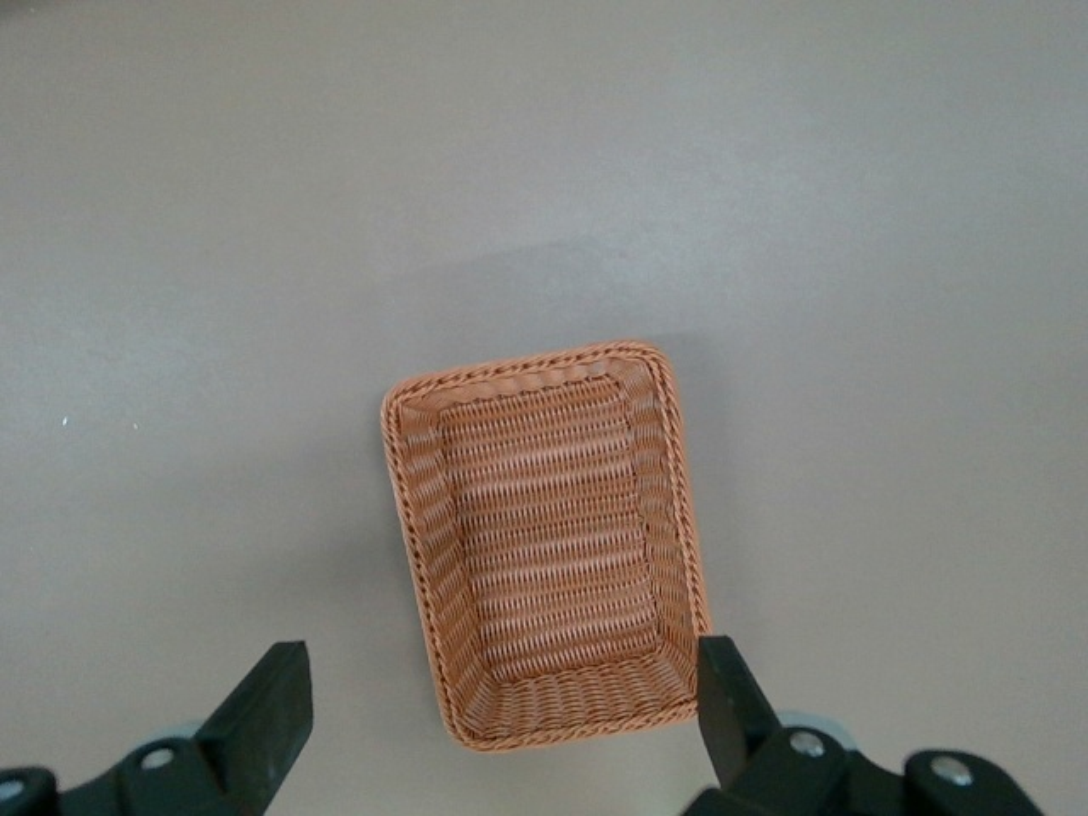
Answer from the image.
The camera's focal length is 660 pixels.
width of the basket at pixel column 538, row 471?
~245 mm
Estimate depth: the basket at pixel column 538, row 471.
~603 mm
